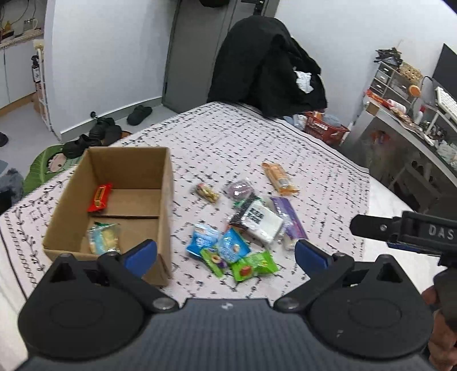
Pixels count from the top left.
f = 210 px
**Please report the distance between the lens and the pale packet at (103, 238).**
about 26.9 cm

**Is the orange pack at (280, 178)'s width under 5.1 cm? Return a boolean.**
true

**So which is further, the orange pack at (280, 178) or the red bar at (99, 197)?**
the orange pack

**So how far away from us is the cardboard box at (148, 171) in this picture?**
about 35.2 cm

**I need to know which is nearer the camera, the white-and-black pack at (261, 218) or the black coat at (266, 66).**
the white-and-black pack

